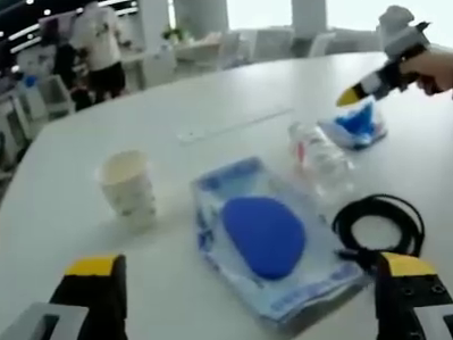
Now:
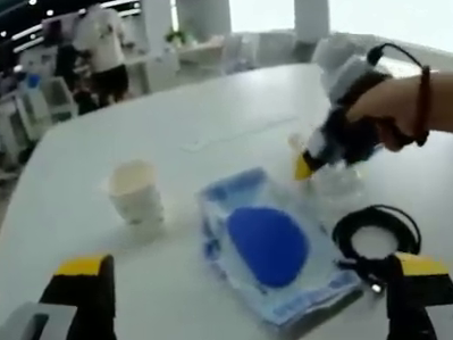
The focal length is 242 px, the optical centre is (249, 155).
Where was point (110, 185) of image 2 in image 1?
[102, 175]
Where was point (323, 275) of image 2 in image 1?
[322, 267]
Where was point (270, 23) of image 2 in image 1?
[268, 20]
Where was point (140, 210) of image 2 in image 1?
[131, 201]
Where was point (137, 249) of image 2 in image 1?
[129, 242]
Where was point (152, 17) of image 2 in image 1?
[149, 15]
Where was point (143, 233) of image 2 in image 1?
[135, 224]
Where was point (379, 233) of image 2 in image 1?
[381, 223]
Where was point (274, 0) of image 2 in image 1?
out of view
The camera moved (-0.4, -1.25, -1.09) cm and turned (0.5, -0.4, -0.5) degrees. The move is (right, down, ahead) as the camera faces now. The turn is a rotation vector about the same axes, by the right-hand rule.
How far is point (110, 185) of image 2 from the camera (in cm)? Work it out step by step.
In image 1: (102, 175)
Lens distortion: too large to triangulate
Depth ≈ 25.6 cm
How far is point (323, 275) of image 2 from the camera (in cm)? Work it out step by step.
In image 1: (322, 267)
Lens distortion: too large to triangulate
Depth ≈ 21.4 cm
